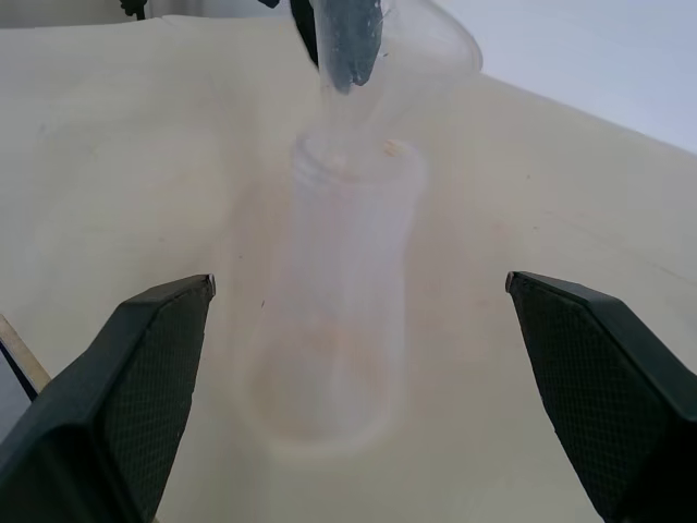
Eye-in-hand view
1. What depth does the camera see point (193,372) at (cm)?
8.7
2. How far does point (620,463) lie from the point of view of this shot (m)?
0.063
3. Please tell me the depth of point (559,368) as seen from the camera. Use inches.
3.1
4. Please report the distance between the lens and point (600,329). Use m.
0.068
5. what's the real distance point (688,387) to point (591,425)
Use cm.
1.6
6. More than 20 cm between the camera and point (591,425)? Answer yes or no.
no
